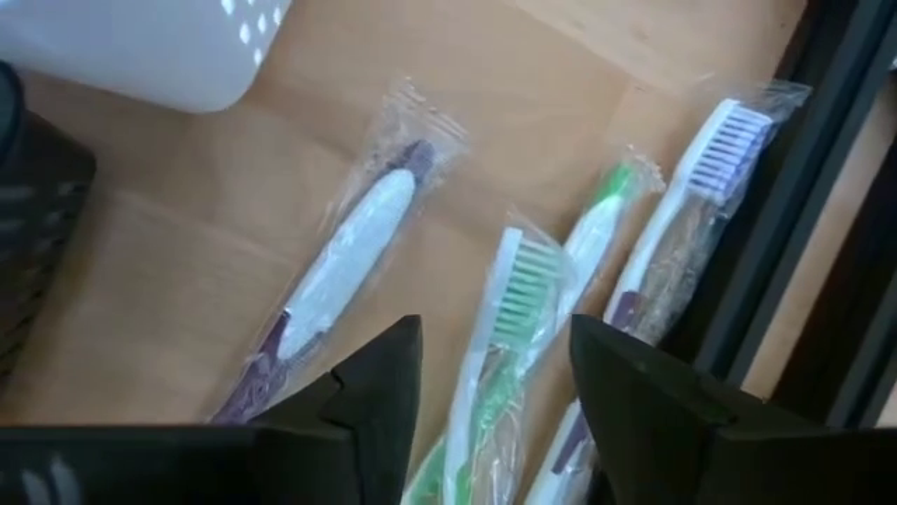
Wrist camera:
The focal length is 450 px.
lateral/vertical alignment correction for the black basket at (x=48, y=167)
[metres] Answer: The offset is 0.090 meters left and 0.041 meters up.
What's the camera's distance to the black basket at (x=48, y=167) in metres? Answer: Maybe 0.088 meters.
